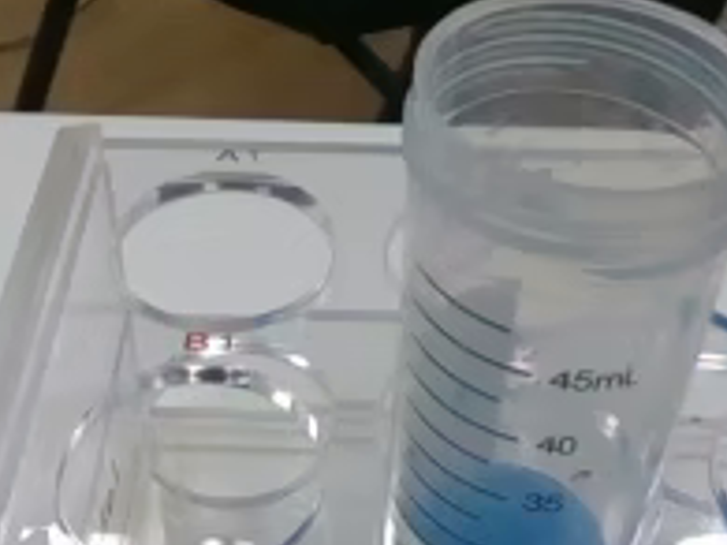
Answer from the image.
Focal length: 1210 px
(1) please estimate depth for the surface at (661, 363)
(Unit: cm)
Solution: Roughly 10.5 cm.
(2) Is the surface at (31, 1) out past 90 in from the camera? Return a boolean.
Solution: false
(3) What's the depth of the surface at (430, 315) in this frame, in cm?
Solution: About 10.8 cm from the camera.
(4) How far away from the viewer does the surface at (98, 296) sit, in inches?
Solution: Looks like 6.9 in.
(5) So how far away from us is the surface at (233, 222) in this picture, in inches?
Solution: It's 10.1 in away.
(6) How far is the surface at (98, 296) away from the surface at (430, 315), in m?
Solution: ~0.080 m
